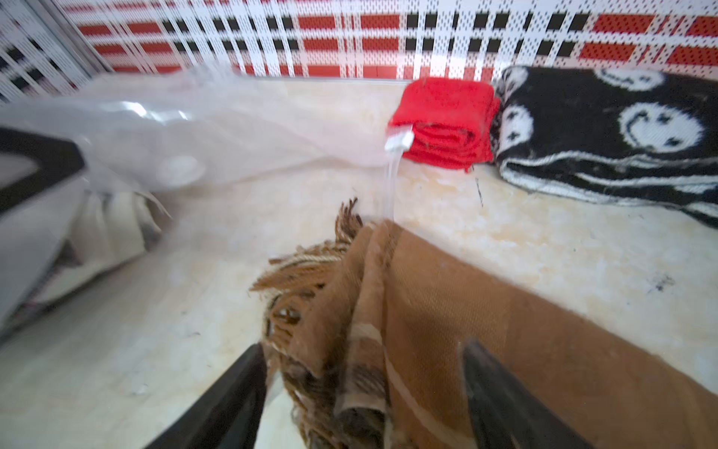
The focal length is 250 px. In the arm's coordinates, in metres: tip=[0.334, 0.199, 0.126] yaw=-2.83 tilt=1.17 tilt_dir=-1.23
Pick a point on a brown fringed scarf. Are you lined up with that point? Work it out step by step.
Brown fringed scarf: at (377, 307)
Going straight down, the gripper lands at: (366, 382)
Error right in the picture ≈ 0.006 m
Error up in the picture ≈ 0.039 m
Picture right, in the arm's axes = (cos(yaw), sin(yaw)) = (cos(-2.83), sin(-2.83)) = (-0.952, -0.307)
Picture up, in the arm's axes = (-sin(yaw), cos(yaw)) = (0.307, -0.952)
Move = error right · picture right + error up · picture up = 0.006 · (-0.952, -0.307) + 0.039 · (0.307, -0.952) = (0.006, -0.039) m
New position = tip + move = (0.334, 0.199) + (0.006, -0.039) = (0.340, 0.160) m
Length of the move = √(0.006² + (-0.039)²) = 0.039 m
Lined up (within 0.02 m)? 0.039 ≥ 0.02, so no
